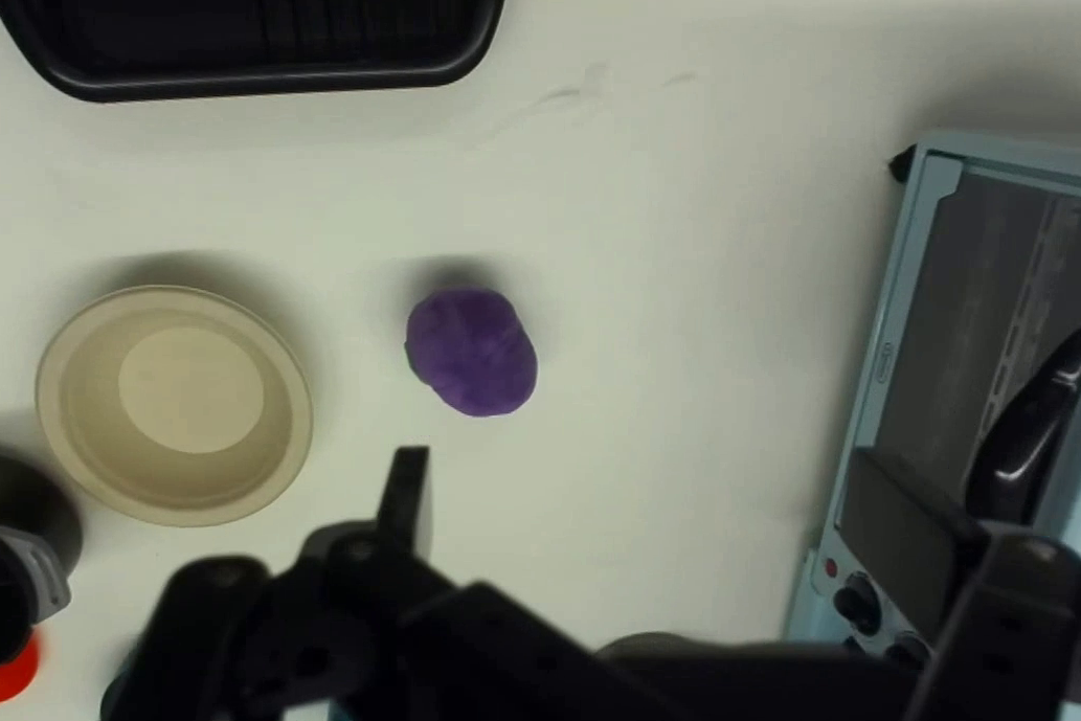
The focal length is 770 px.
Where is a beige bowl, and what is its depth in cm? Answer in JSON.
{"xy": [175, 406], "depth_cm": 48.7}
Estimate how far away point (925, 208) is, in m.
0.435
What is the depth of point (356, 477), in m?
0.523
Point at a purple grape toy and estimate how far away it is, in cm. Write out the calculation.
Pixel: (468, 343)
Edge pixels: (438, 291), (502, 414)
Size in the image = √((502 − 438)² + (414 − 291)²) = 139 px
Actual size ≈ 8.0 cm
Depth = focal length × actual size ÷ size in the image = 770 × 8.0 ÷ 139 = 44.3 cm
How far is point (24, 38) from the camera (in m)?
0.380
